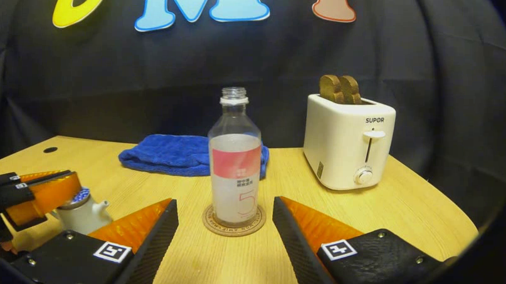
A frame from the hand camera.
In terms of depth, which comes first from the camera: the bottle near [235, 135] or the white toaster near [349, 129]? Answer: bottle
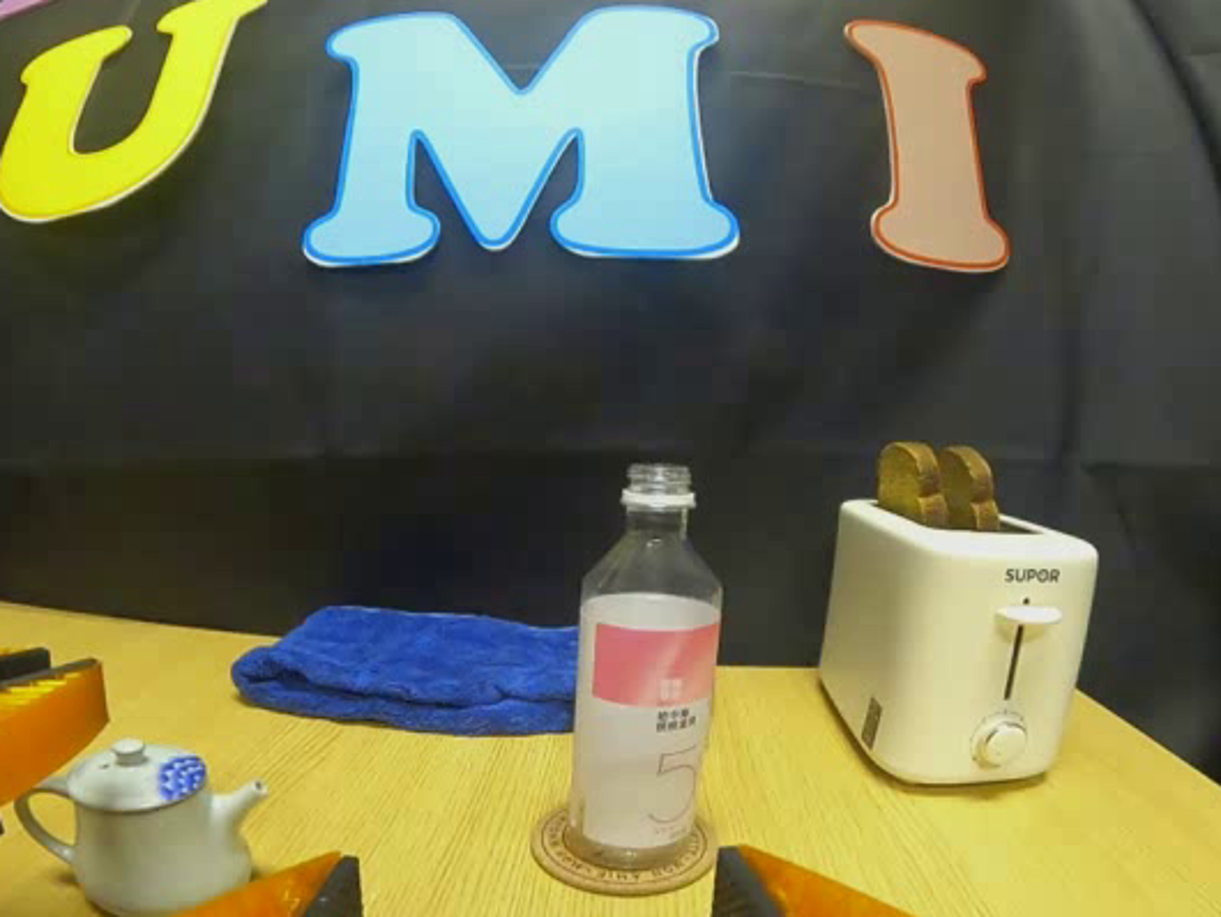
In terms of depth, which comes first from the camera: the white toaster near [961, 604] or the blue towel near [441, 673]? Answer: white toaster
